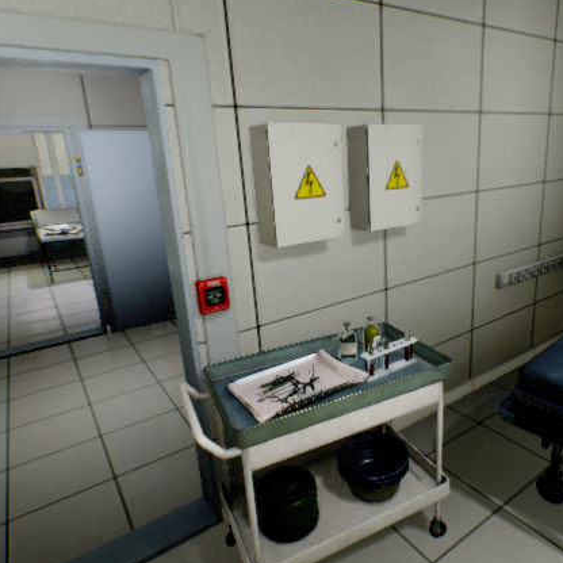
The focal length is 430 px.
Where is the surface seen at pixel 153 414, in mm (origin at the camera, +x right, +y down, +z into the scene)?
(-882, 951, 3270)

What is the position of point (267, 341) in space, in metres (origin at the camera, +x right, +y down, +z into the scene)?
(-0.05, 0.29, 2.14)

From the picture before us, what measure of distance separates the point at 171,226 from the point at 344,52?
1.15m

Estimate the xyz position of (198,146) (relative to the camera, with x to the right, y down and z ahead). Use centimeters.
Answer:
(-32, -54, 178)

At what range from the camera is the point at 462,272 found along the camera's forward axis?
9.07 ft

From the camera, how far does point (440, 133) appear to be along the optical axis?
7.93 feet

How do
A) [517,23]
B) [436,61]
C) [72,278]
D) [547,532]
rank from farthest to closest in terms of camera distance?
1. [72,278]
2. [517,23]
3. [436,61]
4. [547,532]

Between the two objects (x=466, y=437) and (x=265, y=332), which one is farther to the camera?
(x=466, y=437)

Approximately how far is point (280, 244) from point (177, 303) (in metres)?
0.55

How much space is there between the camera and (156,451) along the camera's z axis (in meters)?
2.85

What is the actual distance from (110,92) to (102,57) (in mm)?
3266

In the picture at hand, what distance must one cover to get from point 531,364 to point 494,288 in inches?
54.7

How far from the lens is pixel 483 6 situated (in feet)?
7.82

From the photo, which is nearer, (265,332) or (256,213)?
(256,213)

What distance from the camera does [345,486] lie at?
200 centimetres

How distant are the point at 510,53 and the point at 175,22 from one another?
2.13m

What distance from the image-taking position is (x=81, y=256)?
30.7 feet

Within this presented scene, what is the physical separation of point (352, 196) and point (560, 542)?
6.16 feet

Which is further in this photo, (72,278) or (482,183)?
(72,278)

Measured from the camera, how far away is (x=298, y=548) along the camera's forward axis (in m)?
1.72

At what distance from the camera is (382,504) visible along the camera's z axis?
1.86 meters

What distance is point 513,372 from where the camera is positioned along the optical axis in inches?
127

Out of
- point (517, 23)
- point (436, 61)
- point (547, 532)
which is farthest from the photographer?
point (517, 23)
